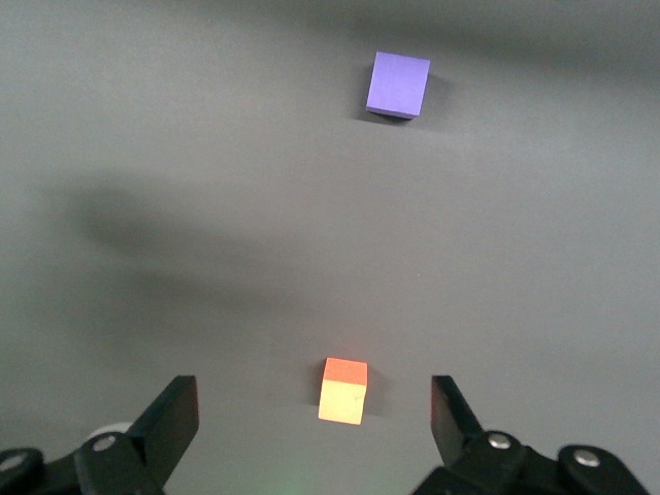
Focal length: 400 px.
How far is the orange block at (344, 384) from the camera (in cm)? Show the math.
True span ~ 8.6 cm
Opposite edges: (339, 422), (348, 360)
Span in pixels = sqrt((348 - 339)**2 + (422 - 360)**2) = 63 px
Distance = focal length * true span / span in pixels = 400 * 8.6 / 63 = 54.6 cm
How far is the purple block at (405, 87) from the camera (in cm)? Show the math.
True span ~ 6.3 cm
Opposite edges: (370, 80), (425, 91)
Span in pixels = sqrt((425 - 370)**2 + (91 - 80)**2) = 56 px
Distance = focal length * true span / span in pixels = 400 * 6.3 / 56 = 45.0 cm
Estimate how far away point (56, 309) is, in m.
0.62
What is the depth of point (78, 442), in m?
0.67
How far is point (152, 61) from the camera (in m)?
0.52
